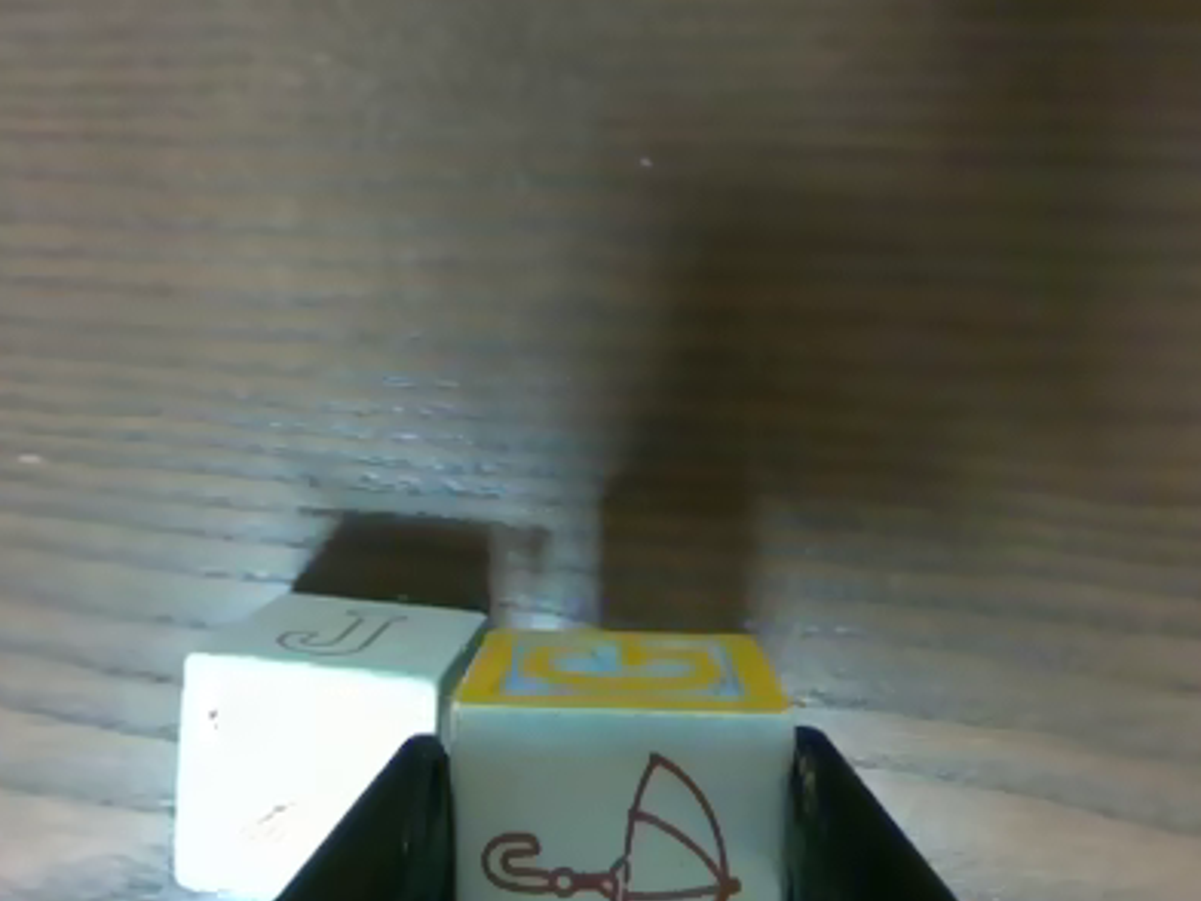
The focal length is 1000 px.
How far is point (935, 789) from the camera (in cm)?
13.8
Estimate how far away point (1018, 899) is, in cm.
13.9
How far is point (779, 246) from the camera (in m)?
0.133
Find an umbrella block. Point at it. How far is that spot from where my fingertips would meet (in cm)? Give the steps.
Where the fingertips would meet: pixel (598, 823), depth ~ 9.5 cm
Umbrella block: pixel (620, 740), depth ~ 8.4 cm
Ahead = object depth - fingertip depth = 8.4 - 9.5 = -1.1 cm
Right of the fingertips ~ 0.2 cm
Down from the fingertips ~ -1.1 cm
Straight-line distance = sqrt(ahead**2 + right**2 + down**2) = sqrt((-1.1)**2 + 0.2**2 + (-1.1)**2) = 1.6 cm
